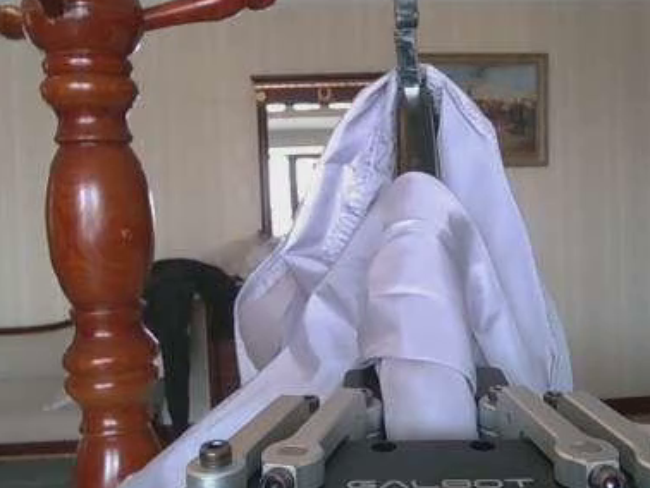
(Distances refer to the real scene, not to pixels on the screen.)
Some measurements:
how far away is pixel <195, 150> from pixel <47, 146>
Approx. 0.75 m
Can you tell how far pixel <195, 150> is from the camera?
Approx. 3.62 m
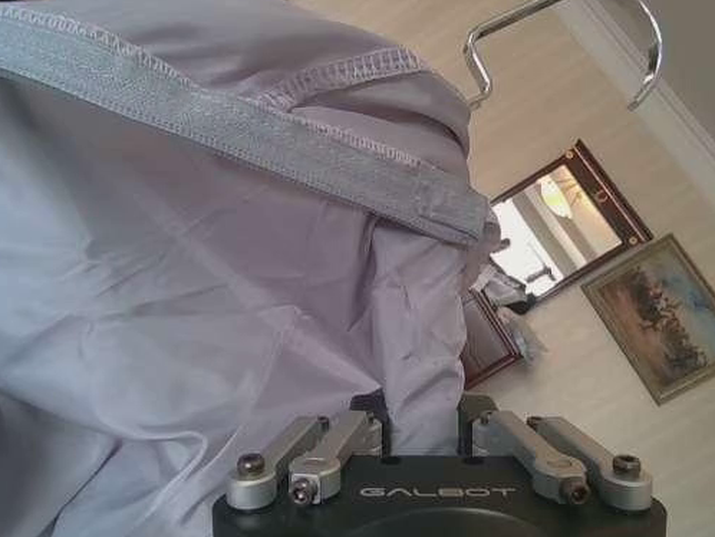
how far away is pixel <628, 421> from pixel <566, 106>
Approx. 1.99 m
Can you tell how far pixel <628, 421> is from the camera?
Approx. 3.12 m
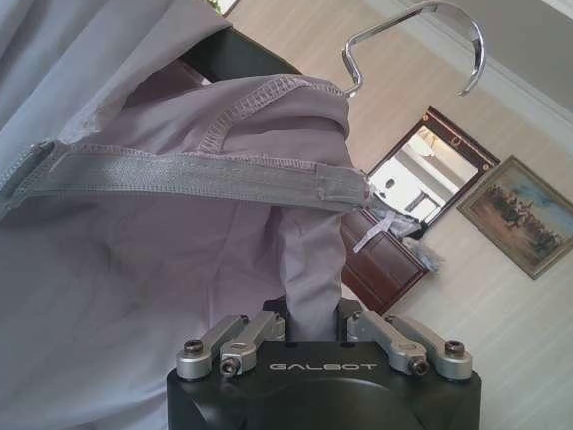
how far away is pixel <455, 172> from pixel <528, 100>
Approx. 0.83 m
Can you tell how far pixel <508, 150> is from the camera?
Approx. 3.17 m
